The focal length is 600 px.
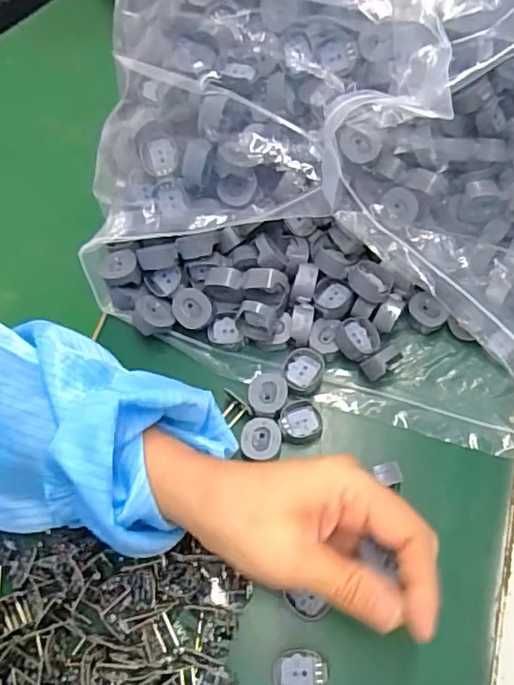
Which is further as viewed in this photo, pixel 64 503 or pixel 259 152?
pixel 259 152

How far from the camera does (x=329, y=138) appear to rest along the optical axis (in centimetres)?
34.0

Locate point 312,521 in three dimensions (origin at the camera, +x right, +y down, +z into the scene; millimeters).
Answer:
(27, 83, 269)

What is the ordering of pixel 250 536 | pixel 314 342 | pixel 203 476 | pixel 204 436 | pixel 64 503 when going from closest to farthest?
pixel 250 536
pixel 203 476
pixel 64 503
pixel 204 436
pixel 314 342

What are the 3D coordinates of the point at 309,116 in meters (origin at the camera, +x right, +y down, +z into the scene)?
(0.037, -0.143, 0.388)

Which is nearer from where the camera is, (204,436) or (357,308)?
(204,436)

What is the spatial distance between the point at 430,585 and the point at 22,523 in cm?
23.3

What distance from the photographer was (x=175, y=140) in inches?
16.39

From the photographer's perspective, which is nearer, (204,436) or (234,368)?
(204,436)

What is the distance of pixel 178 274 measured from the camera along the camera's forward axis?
41.9cm

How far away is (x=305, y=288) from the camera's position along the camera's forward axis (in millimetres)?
408

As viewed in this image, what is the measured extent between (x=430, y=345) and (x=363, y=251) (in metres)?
0.08

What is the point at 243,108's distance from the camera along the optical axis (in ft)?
1.25

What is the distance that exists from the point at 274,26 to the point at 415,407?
0.26 meters

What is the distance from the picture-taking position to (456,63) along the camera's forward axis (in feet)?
1.11

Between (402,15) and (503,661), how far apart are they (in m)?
0.39

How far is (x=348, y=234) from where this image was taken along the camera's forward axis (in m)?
0.38

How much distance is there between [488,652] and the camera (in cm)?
32.2

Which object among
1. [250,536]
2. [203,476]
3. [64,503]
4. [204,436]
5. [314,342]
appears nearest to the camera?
[250,536]

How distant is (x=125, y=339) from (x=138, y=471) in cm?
14.6

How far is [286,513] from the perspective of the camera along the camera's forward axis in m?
0.27

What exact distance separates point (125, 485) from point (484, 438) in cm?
22.6

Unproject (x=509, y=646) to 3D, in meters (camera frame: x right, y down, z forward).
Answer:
(0.146, 0.175, 0.322)
